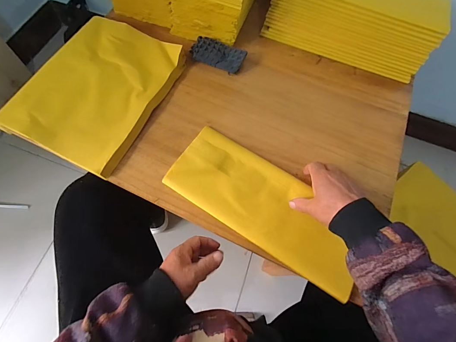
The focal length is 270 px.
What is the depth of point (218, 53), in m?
0.532
